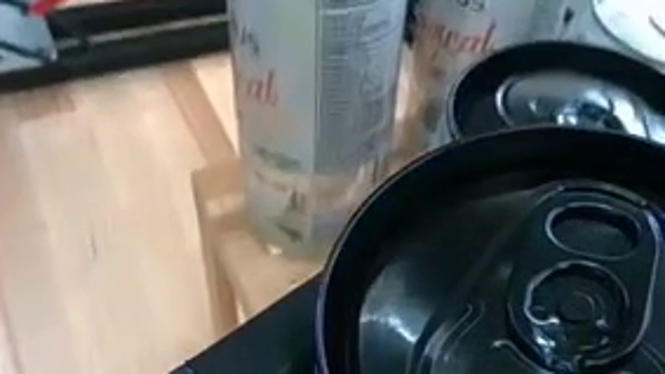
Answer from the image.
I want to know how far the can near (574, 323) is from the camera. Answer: 8 centimetres
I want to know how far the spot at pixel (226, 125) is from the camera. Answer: 62 centimetres
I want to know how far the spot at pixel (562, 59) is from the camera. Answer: 15 centimetres
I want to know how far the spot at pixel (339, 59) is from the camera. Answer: 24 centimetres
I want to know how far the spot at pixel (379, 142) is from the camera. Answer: 28 centimetres
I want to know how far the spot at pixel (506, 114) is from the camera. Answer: 15 centimetres
